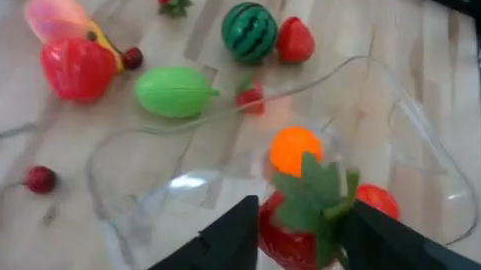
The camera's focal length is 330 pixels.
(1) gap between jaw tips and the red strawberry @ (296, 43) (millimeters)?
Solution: 298 millimeters.
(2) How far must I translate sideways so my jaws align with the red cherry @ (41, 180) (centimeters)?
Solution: 19.6 centimeters to the left.
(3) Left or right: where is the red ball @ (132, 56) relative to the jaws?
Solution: Left.
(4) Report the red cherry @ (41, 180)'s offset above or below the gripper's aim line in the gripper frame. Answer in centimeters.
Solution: 5.4 centimeters down.
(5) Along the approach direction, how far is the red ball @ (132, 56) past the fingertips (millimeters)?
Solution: 243 millimeters.
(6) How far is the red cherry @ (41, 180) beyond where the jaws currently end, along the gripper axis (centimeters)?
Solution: 13.9 centimeters.
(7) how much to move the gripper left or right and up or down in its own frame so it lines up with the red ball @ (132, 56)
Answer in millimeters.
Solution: 152 millimeters to the left; 36 millimeters up.
